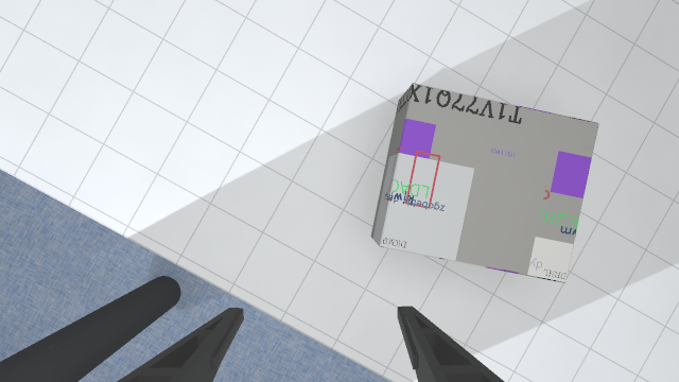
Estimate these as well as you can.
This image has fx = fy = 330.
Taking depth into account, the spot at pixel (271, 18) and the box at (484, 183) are 181mm apart.
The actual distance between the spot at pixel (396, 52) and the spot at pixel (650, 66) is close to 188mm.
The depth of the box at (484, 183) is 197mm.
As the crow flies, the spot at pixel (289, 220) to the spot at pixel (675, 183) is 285mm.
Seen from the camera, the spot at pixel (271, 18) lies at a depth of 232mm.
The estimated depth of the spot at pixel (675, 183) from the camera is 244mm.
